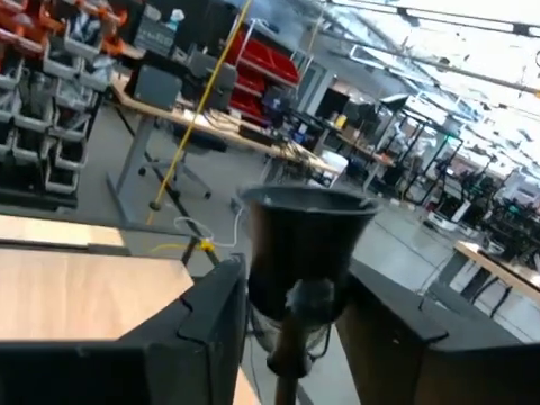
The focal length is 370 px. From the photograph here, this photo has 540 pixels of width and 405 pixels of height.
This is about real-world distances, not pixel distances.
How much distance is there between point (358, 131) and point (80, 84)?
4452 millimetres

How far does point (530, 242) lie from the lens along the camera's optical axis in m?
2.420

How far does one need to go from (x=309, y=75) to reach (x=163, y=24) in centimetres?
213.9

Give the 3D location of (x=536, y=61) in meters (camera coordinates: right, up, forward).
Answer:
(2.928, 1.559, 4.113)

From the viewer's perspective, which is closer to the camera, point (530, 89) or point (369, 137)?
point (530, 89)

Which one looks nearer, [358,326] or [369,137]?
[358,326]

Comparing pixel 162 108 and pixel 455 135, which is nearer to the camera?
pixel 162 108

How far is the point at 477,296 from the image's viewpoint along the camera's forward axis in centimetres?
257.5

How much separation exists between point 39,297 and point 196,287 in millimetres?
207

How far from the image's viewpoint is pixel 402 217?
5.822 m

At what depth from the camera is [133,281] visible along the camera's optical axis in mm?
287

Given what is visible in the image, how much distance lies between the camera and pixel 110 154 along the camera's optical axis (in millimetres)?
3095

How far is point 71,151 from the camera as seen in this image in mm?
1934

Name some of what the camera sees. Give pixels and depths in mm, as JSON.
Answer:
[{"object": "cup", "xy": [304, 303], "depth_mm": 84}, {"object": "black candle stick holder", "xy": [305, 230], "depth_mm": 81}]

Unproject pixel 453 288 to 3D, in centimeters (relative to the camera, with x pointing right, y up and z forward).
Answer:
(123.3, -57.9, 248.4)

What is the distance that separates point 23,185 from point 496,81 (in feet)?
17.784

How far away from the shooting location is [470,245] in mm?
2289

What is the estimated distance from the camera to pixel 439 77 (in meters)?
5.189
